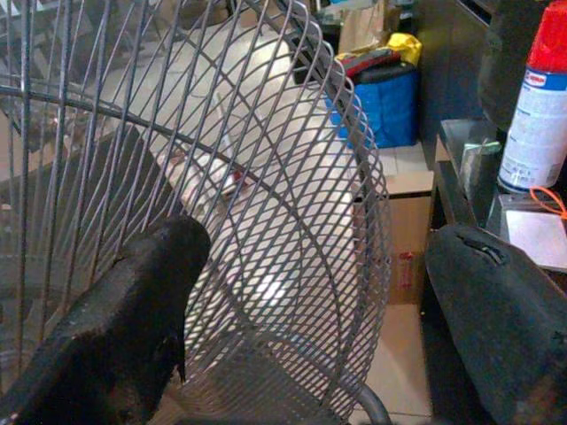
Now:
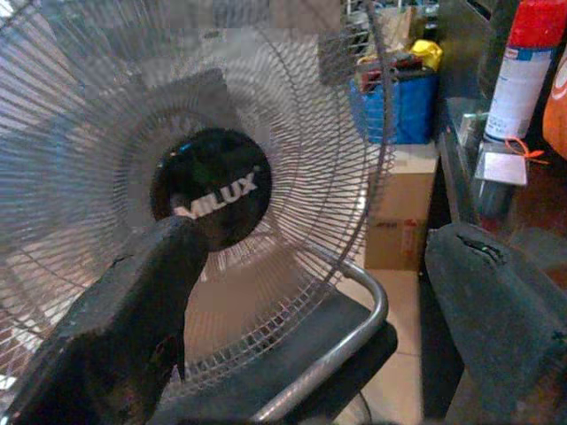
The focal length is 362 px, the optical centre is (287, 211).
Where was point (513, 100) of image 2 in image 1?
[540, 141]
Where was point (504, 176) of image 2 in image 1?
[539, 252]
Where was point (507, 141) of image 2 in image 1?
[532, 190]
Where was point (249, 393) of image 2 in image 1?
out of view
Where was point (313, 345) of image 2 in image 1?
out of view
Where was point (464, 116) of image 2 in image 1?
[466, 147]
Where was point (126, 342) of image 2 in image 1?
on the gripper
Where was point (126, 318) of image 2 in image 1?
on the gripper
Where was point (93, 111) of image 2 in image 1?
out of view
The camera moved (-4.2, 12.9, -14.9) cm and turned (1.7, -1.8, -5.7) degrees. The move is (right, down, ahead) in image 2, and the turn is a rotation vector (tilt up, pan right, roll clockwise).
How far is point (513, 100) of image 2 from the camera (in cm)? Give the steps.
In image 1: (540, 141)
Lens distortion: small
Corrected for the turn = (540, 141) rotated by (-1.7, 1.8, 5.7) degrees = (561, 177)
Parallax in y = 177 - 100 = 77 px
Pixels from centre = 177 - 211 = -34 px
Depth = (focal length * move down - pixels from centre * move ahead) / parallax = (362 * 12.9 - (-34) * (-14.9)) / 77 = (4669.8 - 506.6) / 77 = 4163.2 / 77 = 54.1 cm
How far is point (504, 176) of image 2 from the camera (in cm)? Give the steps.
In image 1: (539, 252)
Lens distortion: small
Corrected for the turn = (539, 252) rotated by (-1.7, 1.8, 5.7) degrees = (551, 290)
Parallax in y = 290 - 176 = 114 px
Pixels from centre = 290 - 211 = 79 px
Depth = (focal length * move down - pixels from centre * move ahead) / parallax = (362 * 12.9 - 79 * (-14.9)) / 114 = (4669.8 - (-1177.1)) / 114 = 5846.9 / 114 = 51.3 cm
